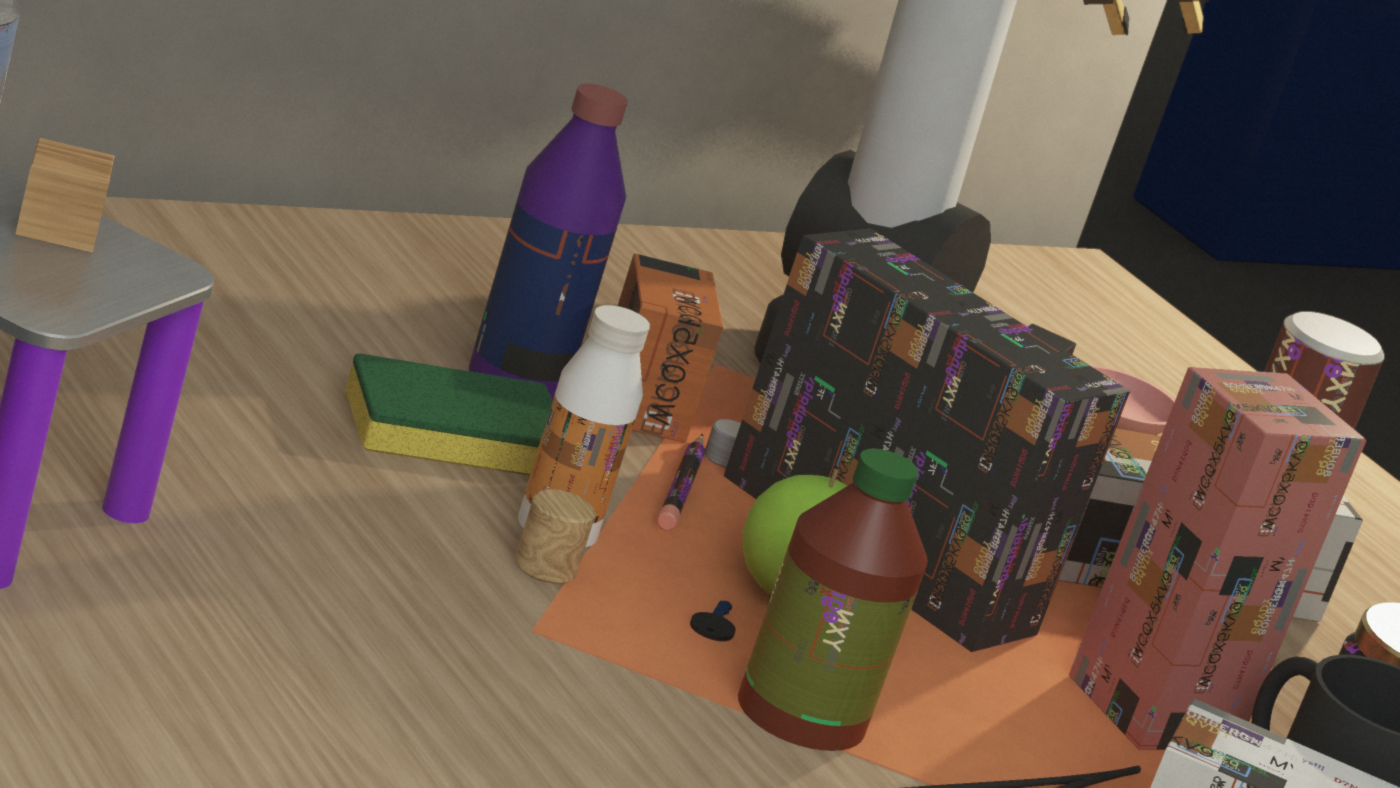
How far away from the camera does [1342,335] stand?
206.3 centimetres

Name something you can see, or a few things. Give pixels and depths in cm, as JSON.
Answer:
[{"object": "bottle", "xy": [592, 415], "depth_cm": 172.6}, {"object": "cylinder", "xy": [554, 536], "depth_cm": 170.4}]

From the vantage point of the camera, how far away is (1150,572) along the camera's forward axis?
1.738 m

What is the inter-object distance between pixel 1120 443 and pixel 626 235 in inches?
16.82

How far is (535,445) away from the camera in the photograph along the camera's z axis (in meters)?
1.817

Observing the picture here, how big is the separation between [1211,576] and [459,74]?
0.681m

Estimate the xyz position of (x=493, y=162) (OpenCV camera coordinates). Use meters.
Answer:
(-0.138, -0.154, 2.187)

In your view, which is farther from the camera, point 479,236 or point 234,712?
point 479,236

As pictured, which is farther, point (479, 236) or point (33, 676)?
point (479, 236)

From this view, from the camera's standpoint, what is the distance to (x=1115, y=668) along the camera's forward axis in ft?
5.773

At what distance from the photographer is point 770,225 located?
233.7 cm

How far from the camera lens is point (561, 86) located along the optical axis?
218.5cm

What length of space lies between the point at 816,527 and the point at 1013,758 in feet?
0.588

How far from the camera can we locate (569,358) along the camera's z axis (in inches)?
75.39

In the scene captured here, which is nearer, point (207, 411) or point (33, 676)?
point (33, 676)

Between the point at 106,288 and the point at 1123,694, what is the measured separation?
0.584 m

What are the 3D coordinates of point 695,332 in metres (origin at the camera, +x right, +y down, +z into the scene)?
(-0.003, -0.036, 1.895)

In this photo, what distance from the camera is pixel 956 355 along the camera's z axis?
1772 millimetres
